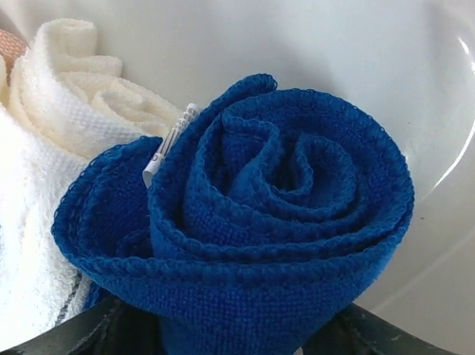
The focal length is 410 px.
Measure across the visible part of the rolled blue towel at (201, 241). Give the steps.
Real size ≈ 6.8 cm
Edges: (97, 157), (313, 333)
Size in the image = sqrt((313 - 97)^2 + (333 - 157)^2) = 279 px
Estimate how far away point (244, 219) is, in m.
0.085
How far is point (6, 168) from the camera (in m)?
0.120
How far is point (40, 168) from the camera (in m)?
0.117
